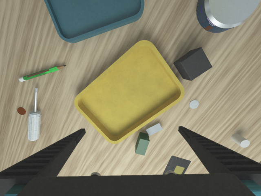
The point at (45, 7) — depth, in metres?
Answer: I'd estimate 0.218 m.
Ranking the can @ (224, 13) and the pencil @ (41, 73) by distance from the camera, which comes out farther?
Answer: The pencil is the more distant one.
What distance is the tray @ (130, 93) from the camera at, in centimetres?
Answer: Roughly 25.1 cm from the viewpoint.
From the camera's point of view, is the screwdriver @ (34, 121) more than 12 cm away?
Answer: yes
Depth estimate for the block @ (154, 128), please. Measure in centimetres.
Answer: Maybe 26.4 cm.
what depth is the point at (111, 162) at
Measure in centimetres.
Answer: 30.8 cm from the camera.
